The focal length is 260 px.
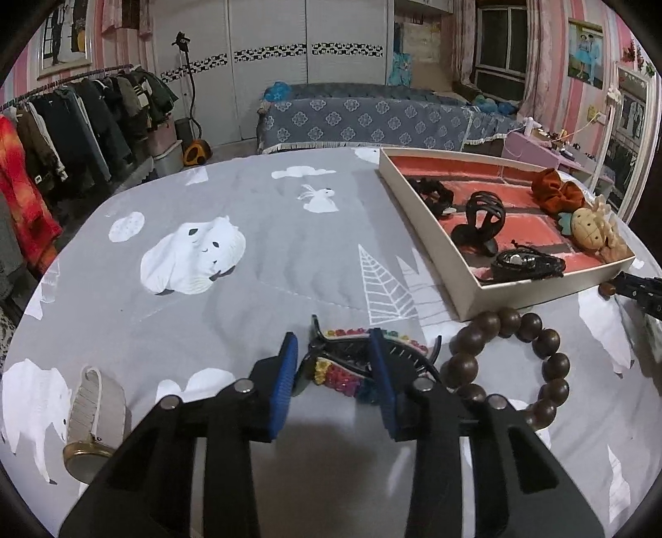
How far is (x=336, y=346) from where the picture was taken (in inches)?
4.86

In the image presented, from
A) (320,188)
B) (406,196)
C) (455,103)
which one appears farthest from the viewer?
(455,103)

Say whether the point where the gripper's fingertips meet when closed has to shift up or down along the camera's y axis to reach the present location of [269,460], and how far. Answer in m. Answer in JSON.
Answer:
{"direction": "down", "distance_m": 0.057}

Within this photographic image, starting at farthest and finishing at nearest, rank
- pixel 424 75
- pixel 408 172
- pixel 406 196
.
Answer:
pixel 424 75 > pixel 408 172 > pixel 406 196

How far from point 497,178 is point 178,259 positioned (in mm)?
438

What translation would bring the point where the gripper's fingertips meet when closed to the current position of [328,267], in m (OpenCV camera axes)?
(-0.002, -0.038, 0.060)

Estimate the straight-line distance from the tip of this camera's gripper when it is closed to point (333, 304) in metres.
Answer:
0.038

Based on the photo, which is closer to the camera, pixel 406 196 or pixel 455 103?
pixel 406 196

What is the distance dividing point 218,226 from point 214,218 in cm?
2.3

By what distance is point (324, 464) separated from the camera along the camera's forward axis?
0.096 m

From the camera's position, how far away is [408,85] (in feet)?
8.684

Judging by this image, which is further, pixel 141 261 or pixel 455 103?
pixel 455 103

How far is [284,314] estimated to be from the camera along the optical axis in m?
0.160

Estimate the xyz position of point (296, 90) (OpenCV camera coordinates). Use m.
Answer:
(-0.393, -2.039, 2.314)

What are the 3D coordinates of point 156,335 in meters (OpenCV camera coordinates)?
(-0.123, 0.044, 0.144)

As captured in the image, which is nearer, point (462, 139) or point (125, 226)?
point (125, 226)

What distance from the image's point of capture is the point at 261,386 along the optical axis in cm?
7.8

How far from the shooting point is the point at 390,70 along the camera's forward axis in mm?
2503

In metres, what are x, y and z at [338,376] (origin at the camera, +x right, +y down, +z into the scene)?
(0.003, 0.051, 0.115)

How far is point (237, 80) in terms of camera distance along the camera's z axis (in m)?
2.306

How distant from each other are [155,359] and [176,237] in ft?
0.434

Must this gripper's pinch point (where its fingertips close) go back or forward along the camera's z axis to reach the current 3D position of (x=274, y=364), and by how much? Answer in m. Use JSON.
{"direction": "back", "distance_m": 0.040}

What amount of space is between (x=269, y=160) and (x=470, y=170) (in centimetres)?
30.2

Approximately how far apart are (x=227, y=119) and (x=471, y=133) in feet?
9.136

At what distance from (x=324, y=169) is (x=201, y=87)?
3.297 meters

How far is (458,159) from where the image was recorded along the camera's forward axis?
30.9 centimetres

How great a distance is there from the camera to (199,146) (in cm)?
235.8
